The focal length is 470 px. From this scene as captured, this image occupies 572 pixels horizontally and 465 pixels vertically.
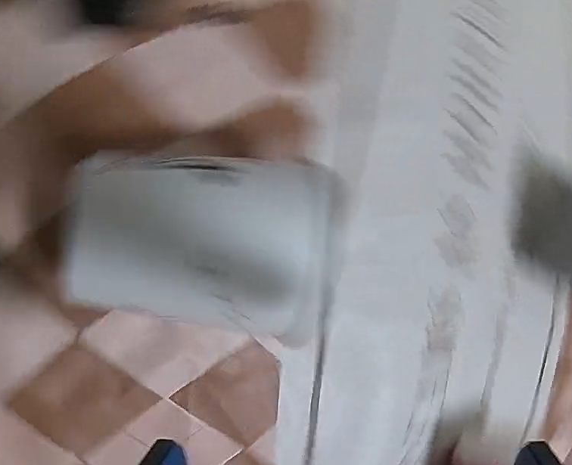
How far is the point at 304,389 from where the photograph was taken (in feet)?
0.766

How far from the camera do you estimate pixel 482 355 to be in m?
0.296

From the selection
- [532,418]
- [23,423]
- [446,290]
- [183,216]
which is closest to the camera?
[183,216]

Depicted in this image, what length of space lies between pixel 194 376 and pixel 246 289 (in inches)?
3.16

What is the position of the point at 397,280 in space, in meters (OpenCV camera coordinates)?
(0.063, 0.026, 0.257)

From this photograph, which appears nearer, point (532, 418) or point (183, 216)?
point (183, 216)

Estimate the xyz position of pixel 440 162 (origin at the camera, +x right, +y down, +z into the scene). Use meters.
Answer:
(0.090, -0.044, 0.266)

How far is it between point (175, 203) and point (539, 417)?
1.207ft

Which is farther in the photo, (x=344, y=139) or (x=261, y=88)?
(x=344, y=139)

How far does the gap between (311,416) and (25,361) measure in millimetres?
150

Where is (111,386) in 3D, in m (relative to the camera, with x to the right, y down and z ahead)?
(-0.079, 0.064, 0.189)

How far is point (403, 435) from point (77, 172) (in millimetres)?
239

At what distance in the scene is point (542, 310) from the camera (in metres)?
0.326

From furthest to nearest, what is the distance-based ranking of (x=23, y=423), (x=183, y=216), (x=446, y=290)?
(x=446, y=290) > (x=23, y=423) > (x=183, y=216)

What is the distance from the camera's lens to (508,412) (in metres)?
0.319

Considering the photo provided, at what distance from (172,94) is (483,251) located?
0.214m

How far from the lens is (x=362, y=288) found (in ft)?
0.809

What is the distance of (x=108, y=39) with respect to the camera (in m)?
0.180

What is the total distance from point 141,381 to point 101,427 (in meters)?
0.029

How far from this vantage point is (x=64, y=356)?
0.588 ft

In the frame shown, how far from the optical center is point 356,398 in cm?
24.9

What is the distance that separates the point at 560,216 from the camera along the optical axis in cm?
28.6

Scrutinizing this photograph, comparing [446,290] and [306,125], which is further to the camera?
[446,290]
